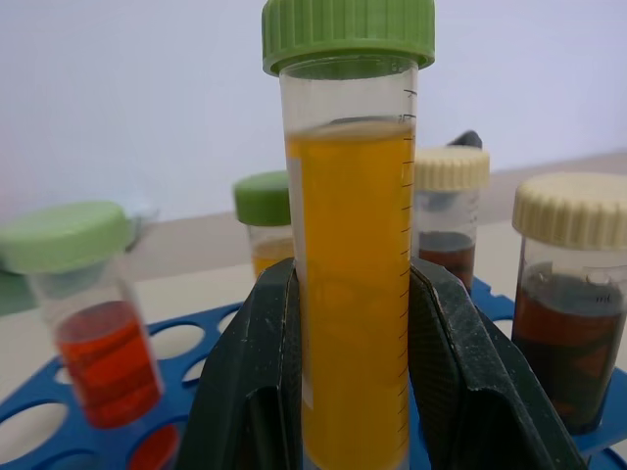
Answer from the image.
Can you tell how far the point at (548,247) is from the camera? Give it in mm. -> It's about 105 mm away.
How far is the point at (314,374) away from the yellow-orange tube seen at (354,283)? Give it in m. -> That's roughly 0.024 m.
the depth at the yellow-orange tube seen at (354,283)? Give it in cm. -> Close to 7.5 cm.
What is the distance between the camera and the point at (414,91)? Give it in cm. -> The point at (414,91) sits about 7.4 cm away.
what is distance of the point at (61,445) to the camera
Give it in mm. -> Roughly 131 mm from the viewpoint.
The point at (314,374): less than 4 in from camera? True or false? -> true
